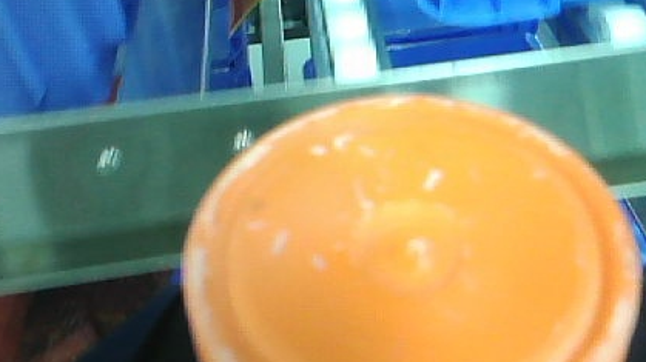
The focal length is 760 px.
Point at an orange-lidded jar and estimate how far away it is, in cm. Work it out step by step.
Position in the image: (410, 258)
Opposite edges: (185, 306), (639, 306)
Span in the image = 639 − 185 = 454 px
Physical span ≈ 4.8 cm
Distance = focal length × physical span ÷ span in the image = 760 × 4.8 ÷ 454 = 8.0 cm
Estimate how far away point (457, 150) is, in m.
0.09
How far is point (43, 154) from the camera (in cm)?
31.5
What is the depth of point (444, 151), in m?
0.09
